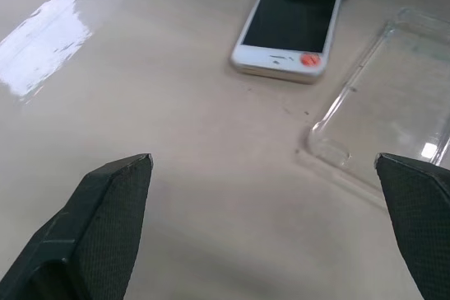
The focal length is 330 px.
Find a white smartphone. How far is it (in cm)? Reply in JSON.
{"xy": [285, 40], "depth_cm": 18.8}
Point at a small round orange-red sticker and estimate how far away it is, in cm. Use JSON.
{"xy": [308, 59], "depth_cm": 17.9}
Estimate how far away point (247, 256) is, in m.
0.127
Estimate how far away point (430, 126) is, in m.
0.158
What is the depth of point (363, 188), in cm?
14.1
